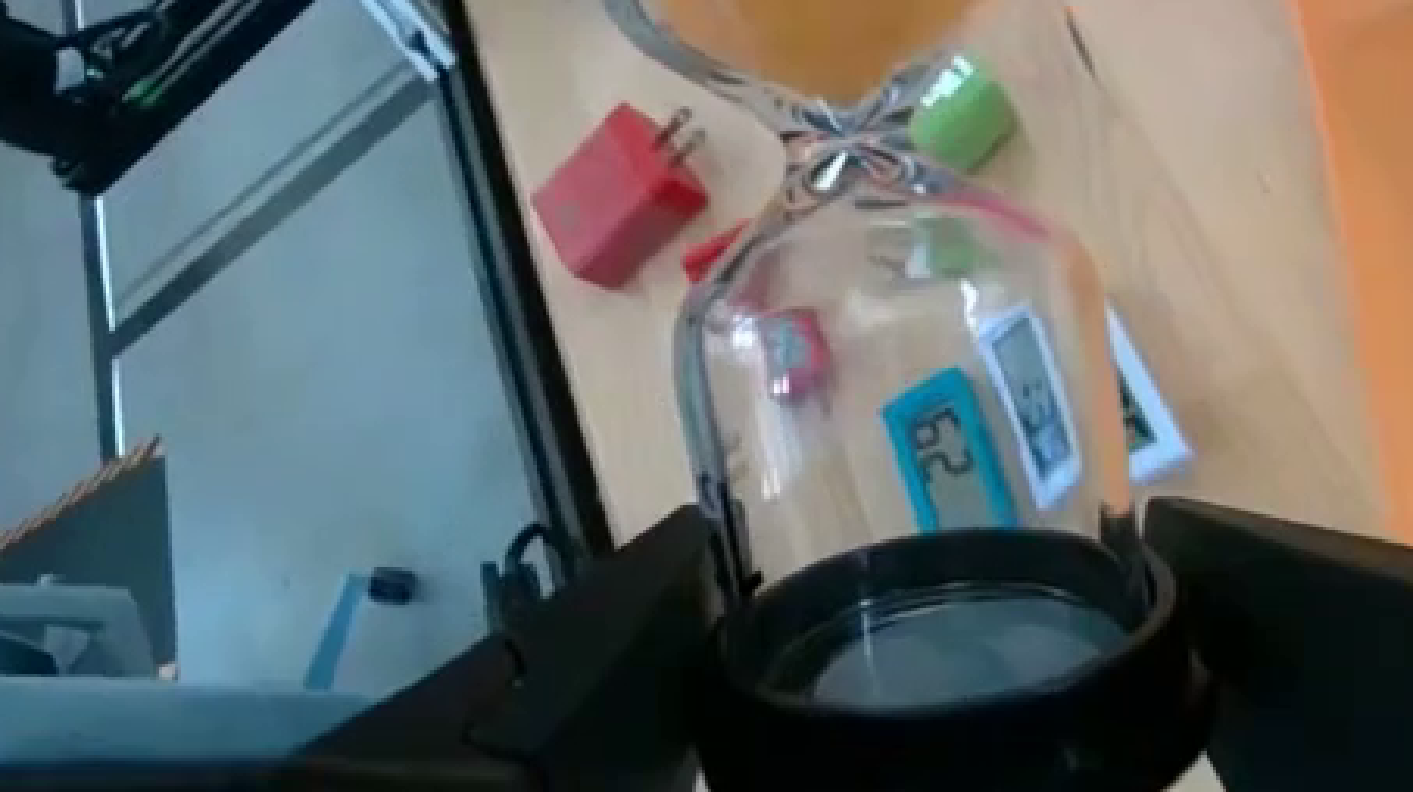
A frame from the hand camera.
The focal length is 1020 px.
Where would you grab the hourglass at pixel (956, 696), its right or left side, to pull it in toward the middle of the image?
left
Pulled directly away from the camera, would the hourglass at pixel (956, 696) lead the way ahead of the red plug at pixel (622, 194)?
no
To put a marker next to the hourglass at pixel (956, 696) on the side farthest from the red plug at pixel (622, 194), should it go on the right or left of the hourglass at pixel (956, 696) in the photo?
right
